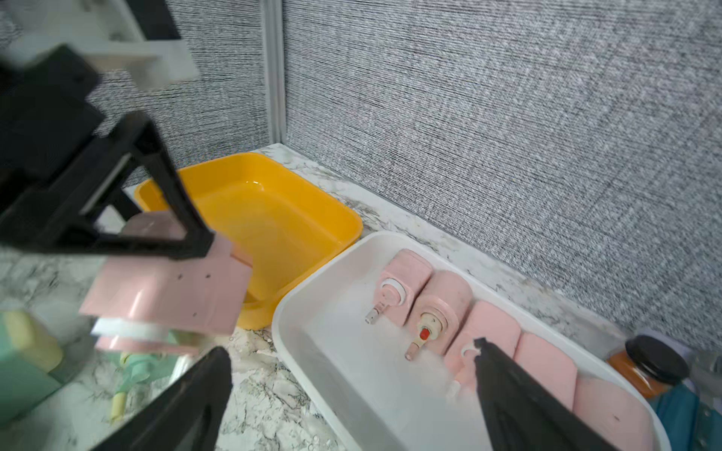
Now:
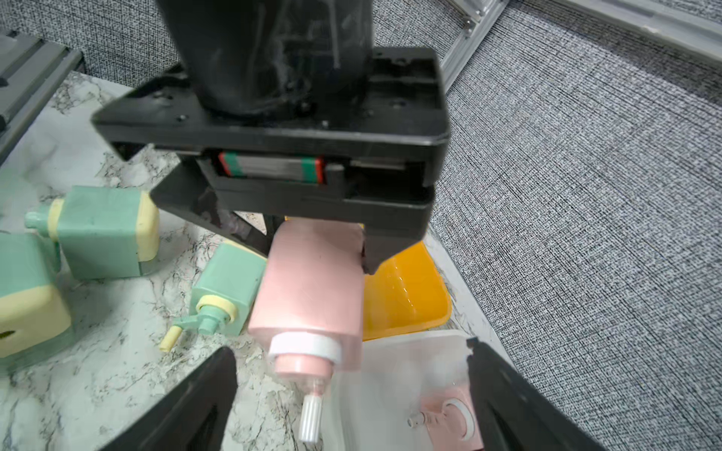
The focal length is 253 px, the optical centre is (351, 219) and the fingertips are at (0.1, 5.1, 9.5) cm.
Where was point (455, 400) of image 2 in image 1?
[386, 280]
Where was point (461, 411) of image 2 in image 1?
[392, 284]
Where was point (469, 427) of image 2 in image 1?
[401, 290]
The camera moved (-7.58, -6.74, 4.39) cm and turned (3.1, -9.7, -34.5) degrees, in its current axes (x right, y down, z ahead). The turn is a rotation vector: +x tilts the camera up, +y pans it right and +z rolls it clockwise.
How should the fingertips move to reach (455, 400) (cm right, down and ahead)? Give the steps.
Match in image 1: (386, 280)
Lens distortion: small, but non-square pixels can throw off triangulation
Depth ≈ 28.1 cm
Right of the camera ≈ 11.5 cm
Down from the camera ≈ 18.9 cm
From the fingertips = (right, down, depth) − fingertips = (11.5, 18.9, 28.1) − (0.1, 5.1, 9.5) = (11.4, 13.8, 18.6) cm
Would the fingertips close on that exact spot? no
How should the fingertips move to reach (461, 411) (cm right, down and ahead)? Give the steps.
Match in image 1: (392, 284)
Lens distortion: small, but non-square pixels can throw off triangulation
Depth ≈ 27.4 cm
Right of the camera ≈ 12.0 cm
Down from the camera ≈ 19.5 cm
From the fingertips = (right, down, depth) − fingertips = (12.0, 19.5, 27.4) − (0.1, 5.1, 9.5) = (11.9, 14.4, 17.9) cm
Would the fingertips close on that exact spot? no
